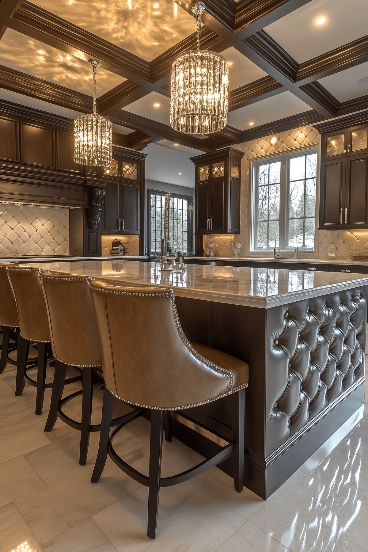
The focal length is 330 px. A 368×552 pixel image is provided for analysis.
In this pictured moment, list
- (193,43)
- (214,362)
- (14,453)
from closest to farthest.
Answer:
(214,362)
(14,453)
(193,43)

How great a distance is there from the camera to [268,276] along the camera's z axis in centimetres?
192

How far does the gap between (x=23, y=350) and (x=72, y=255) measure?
3.59 meters

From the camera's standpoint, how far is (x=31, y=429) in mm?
1901

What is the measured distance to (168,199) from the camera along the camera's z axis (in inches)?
88.7

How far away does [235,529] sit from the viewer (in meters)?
1.23

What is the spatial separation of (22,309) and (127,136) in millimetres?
4852

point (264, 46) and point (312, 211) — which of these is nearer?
point (264, 46)

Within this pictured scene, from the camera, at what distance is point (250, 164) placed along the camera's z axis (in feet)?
19.9

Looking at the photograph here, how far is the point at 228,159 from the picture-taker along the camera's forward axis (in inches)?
233

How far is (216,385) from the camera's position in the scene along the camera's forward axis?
1227 mm

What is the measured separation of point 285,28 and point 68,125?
3355mm

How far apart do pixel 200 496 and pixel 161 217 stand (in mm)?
8850

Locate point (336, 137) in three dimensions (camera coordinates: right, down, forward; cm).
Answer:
(214, -194, 469)

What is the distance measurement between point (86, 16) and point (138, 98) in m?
1.24

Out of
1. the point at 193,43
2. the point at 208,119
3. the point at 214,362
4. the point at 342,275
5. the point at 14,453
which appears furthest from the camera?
the point at 193,43

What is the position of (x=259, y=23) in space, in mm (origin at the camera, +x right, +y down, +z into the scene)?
(622, -2068, 2734)

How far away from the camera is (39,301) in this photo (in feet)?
6.34

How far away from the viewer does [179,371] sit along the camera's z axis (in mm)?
1145

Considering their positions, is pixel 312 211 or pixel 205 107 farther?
pixel 312 211

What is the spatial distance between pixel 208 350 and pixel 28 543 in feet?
3.07

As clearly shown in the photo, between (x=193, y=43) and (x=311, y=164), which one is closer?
(x=193, y=43)

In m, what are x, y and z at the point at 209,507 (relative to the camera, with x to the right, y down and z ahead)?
(0.10, 0.93, 1.34)
